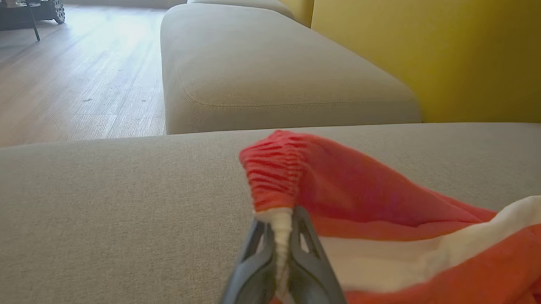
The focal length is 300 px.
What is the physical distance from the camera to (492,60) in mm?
576

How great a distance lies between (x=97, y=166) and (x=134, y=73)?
1306 mm

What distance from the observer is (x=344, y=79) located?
660 millimetres

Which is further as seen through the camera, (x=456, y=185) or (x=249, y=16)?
(x=249, y=16)

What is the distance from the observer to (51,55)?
1.590 meters

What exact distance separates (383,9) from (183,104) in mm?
642

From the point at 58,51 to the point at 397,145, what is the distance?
190.3 centimetres

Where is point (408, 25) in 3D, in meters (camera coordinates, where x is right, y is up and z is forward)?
(0.346, 0.316, 0.748)

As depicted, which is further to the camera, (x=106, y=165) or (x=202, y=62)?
(x=202, y=62)

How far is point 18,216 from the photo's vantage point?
0.242 metres

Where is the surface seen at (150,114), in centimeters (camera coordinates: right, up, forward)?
(-44.7, 13.9, 113.7)

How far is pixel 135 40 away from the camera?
6.328 feet

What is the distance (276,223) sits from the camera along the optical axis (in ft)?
0.300

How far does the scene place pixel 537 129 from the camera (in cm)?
46.4

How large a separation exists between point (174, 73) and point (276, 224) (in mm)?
654

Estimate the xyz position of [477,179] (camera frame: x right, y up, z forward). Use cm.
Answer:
(22.8, -3.0, 31.9)

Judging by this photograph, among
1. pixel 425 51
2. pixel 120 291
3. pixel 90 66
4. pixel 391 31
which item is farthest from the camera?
pixel 90 66

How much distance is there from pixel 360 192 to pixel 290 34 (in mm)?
901

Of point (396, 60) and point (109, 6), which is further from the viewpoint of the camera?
point (109, 6)

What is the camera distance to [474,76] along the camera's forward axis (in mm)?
597

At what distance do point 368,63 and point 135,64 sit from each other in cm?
124.6

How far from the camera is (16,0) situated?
6.271ft

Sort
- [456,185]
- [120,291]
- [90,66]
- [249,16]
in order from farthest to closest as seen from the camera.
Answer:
[90,66], [249,16], [456,185], [120,291]
